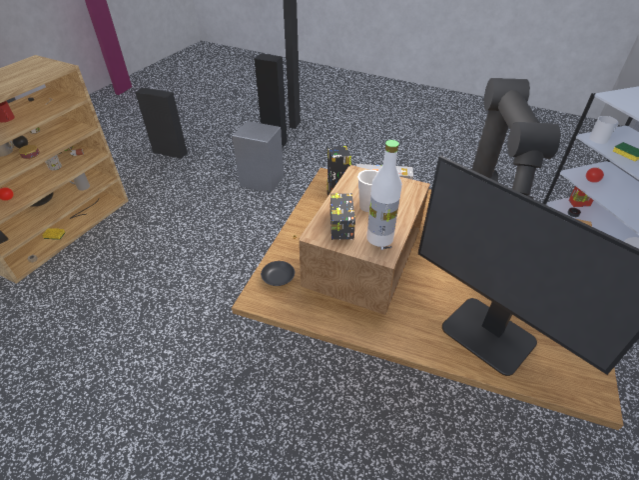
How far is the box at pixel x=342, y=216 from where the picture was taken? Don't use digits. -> one hundred nineteen centimetres
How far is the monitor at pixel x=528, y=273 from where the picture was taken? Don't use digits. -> one hundred two centimetres
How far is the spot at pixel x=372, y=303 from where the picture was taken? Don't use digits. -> one hundred twenty-seven centimetres
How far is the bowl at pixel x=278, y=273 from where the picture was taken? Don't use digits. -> one hundred thirty-nine centimetres
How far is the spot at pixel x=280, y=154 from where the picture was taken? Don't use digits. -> two hundred seventy-nine centimetres
